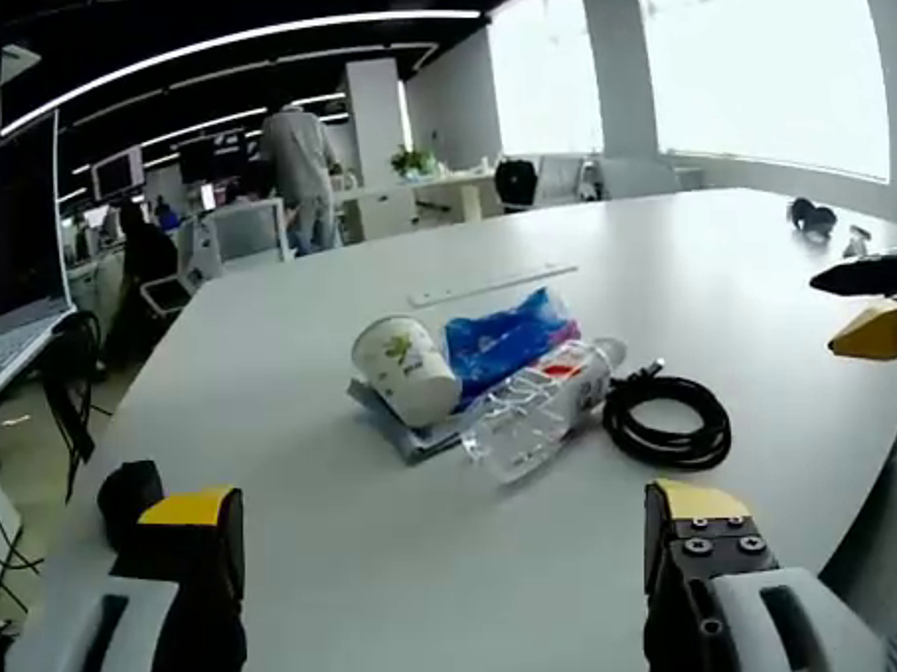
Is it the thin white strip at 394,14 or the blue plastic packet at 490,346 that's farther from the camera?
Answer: the thin white strip
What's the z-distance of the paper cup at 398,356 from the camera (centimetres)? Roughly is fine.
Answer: ~33 cm
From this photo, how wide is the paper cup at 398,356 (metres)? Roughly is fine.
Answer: ~0.06 m
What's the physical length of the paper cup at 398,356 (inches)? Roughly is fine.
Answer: ~4 in
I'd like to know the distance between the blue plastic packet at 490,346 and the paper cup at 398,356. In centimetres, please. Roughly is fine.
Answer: ~11 cm
